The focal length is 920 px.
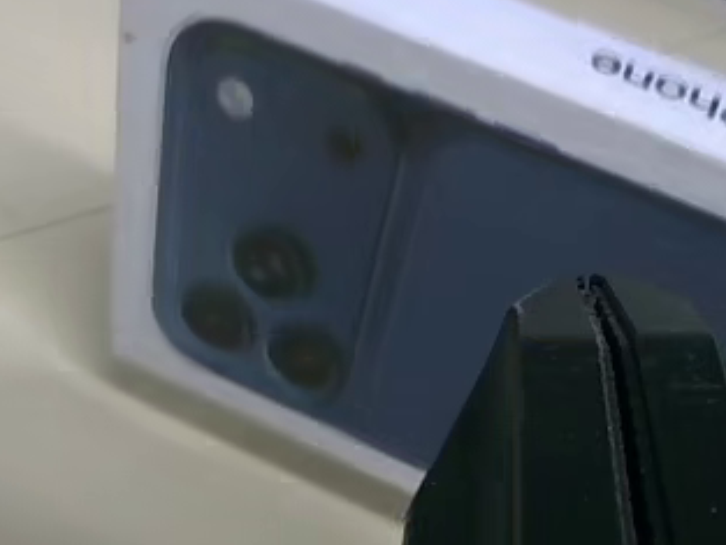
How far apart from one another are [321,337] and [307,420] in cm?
2.6

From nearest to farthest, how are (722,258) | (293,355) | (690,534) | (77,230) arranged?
(690,534) < (722,258) < (293,355) < (77,230)

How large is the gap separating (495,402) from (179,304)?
131 millimetres

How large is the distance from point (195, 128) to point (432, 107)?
0.149 feet

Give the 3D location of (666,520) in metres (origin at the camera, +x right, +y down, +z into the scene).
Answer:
(0.020, 0.017, 0.059)

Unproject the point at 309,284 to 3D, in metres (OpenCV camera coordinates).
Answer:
(-0.009, 0.002, 0.173)

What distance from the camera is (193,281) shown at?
0.619 feet

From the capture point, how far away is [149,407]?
0.219 metres

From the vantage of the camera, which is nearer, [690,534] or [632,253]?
[690,534]

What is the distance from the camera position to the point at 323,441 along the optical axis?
0.650 feet

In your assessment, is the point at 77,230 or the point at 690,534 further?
the point at 77,230

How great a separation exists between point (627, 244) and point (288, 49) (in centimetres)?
6.2

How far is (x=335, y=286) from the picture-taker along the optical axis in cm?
17.1

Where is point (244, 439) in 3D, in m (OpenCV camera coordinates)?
(-0.026, 0.038, 0.217)

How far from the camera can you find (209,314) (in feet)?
0.629

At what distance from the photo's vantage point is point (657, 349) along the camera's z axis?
7.3 cm

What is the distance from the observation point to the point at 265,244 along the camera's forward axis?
17.2cm

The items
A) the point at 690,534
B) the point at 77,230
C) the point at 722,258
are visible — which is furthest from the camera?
the point at 77,230

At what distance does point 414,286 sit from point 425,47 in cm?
4.4

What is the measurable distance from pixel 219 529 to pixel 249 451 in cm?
2.2

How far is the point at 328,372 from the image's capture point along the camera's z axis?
0.185 metres

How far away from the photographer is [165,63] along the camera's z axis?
0.160 m

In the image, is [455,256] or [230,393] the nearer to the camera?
[455,256]
